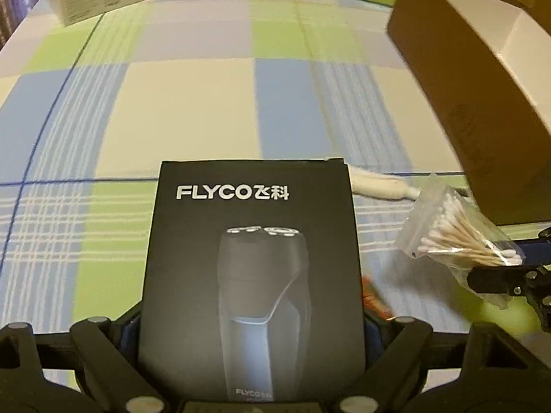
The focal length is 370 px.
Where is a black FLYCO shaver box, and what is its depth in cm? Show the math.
Pixel: (251, 310)
Endpoints: (144, 282), (360, 280)
Apparent span = √((360 - 144)² + (282 - 280)²) = 216 px
Real span ≈ 7.4 cm
Distance from the camera = focal length · real span / apparent span = 370 · 7.4 / 216 = 12.7 cm
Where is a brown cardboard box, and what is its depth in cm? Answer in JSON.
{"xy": [534, 131], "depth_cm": 22.6}
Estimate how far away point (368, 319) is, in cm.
11.8
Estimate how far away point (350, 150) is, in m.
0.336
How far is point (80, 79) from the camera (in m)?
0.366
